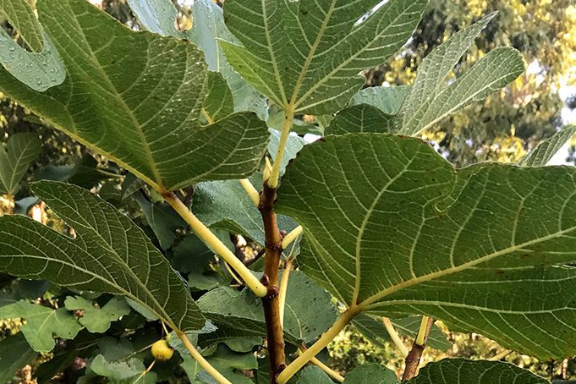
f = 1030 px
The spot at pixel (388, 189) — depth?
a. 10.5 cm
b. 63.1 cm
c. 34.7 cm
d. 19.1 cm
b. 63.1 cm
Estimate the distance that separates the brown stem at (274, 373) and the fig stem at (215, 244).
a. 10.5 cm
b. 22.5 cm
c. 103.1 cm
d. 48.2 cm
a. 10.5 cm
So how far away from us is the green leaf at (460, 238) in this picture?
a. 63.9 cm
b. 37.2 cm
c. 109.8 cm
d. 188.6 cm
a. 63.9 cm
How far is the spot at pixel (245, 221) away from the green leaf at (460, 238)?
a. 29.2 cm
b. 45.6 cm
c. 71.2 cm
a. 29.2 cm
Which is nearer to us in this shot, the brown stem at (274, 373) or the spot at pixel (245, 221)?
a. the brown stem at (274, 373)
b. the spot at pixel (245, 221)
a. the brown stem at (274, 373)
